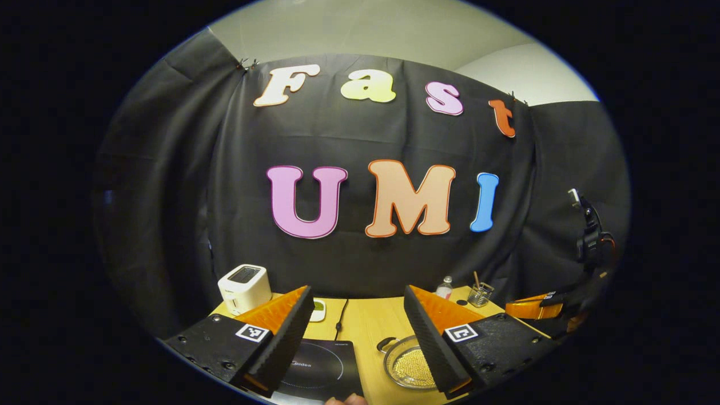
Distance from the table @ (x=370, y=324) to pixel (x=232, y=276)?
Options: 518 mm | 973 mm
518 mm
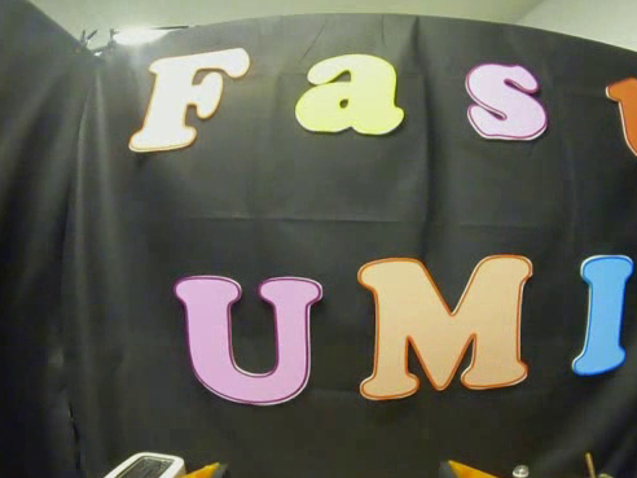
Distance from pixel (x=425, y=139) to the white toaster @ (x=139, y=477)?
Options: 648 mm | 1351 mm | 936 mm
936 mm
